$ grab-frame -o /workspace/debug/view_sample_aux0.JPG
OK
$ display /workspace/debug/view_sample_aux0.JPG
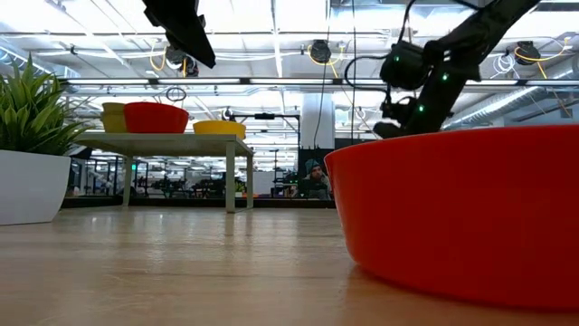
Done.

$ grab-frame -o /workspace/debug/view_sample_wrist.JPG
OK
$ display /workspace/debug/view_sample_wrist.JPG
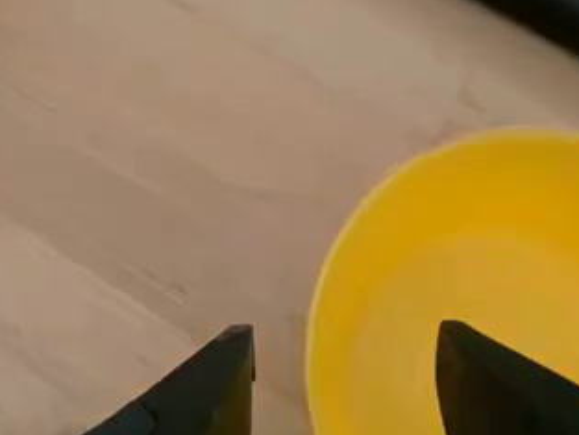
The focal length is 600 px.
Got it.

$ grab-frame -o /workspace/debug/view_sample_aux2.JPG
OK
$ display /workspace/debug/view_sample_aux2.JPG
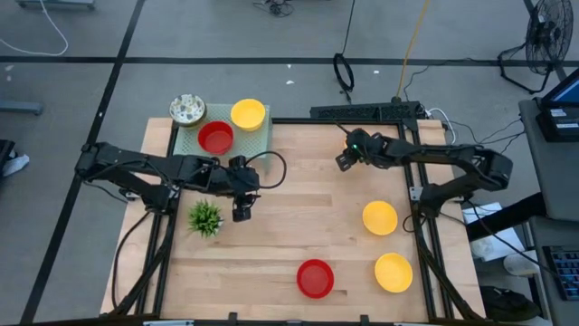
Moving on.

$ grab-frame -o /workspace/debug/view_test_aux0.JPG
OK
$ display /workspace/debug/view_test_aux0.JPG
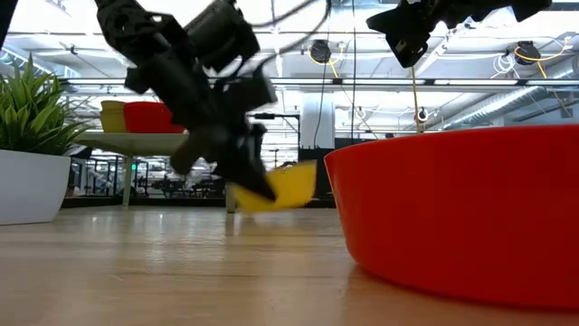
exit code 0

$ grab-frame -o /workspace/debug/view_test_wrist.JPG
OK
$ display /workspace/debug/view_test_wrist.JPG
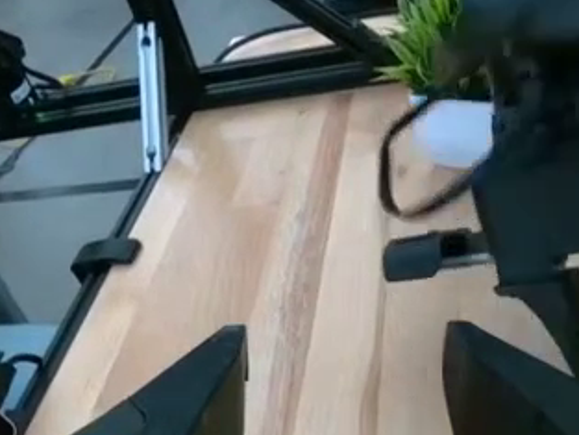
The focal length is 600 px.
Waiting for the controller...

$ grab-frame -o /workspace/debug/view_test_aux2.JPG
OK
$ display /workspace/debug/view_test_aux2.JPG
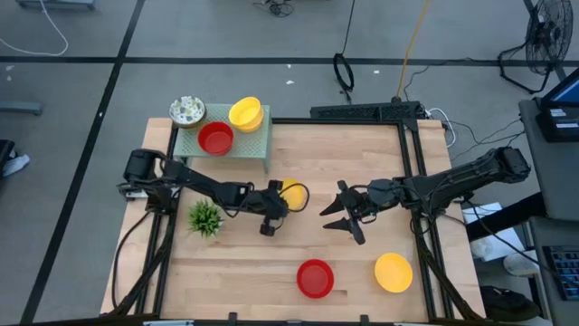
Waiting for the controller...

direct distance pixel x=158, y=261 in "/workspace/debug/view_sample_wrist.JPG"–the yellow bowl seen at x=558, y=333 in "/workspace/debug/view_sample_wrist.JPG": 0.132 meters
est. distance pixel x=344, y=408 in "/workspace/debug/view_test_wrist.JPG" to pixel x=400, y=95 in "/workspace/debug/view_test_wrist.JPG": 0.349 meters
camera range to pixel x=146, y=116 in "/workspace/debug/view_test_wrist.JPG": 0.628 meters
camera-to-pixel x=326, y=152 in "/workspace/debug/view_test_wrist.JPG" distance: 0.558 meters
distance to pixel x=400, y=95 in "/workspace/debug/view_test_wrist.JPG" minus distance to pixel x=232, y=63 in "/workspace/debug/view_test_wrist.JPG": -0.125 meters
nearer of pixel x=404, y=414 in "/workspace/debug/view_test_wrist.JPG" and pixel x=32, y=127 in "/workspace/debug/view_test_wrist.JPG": pixel x=404, y=414 in "/workspace/debug/view_test_wrist.JPG"
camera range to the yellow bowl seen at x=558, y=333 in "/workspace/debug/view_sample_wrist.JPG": 0.193 meters
